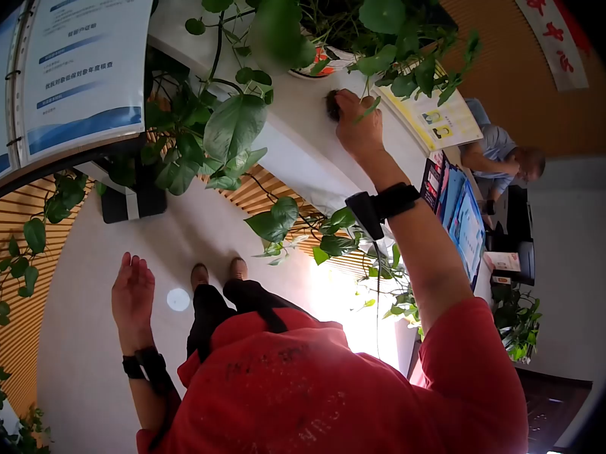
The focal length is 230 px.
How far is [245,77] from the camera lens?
8.31 inches

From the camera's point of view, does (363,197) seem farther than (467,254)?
No

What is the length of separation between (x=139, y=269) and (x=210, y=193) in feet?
2.721

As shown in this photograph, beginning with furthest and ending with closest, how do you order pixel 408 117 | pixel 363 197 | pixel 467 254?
1. pixel 467 254
2. pixel 408 117
3. pixel 363 197

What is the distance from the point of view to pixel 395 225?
0.298 metres

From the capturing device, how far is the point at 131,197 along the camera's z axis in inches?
34.35

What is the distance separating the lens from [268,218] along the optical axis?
619 mm

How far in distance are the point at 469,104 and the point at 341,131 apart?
52.42 inches

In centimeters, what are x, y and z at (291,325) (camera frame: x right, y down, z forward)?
(-1.6, 15.6, 34.6)

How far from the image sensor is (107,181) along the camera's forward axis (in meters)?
0.758

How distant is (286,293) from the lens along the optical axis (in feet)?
4.194

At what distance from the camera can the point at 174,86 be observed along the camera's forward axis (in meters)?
0.349

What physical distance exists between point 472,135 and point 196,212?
113.6cm

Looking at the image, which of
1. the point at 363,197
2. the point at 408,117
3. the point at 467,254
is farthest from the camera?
the point at 467,254

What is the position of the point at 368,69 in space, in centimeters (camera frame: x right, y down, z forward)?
(5.6, -13.1, 15.7)

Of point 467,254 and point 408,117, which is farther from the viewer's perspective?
point 467,254

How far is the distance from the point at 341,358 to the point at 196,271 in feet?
3.264

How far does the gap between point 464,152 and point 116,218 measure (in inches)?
68.15

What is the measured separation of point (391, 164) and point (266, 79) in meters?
0.195

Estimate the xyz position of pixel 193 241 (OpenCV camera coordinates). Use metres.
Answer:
(-0.548, 0.072, 1.086)

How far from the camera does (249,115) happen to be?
0.799 feet

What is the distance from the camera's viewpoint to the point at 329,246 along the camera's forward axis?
58.8 centimetres
